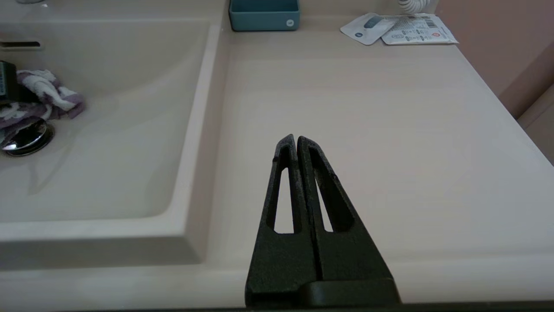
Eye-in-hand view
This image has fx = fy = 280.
Operator: What depth does the camera see the spot at <122, 28> at?
Robot: 0.400 meters.
Operator: Can you tell how far the spot at <530, 181> is from the camera?
Robot: 0.296 meters.
Operator: How far into the scene is the spot at <386, 200>, counting from the camera?
Robot: 0.284 meters.
Operator: Check whether the spot at <48, 224> lies at a greater depth than the spot at <357, 167>. (yes/no)
Robot: No.
Operator: What depth would a depth sensor at the camera report for the spot at <375, 36>?
Robot: 0.460 meters.
Operator: Report the depth value at the spot at <429, 259>.
Robot: 0.247 meters.
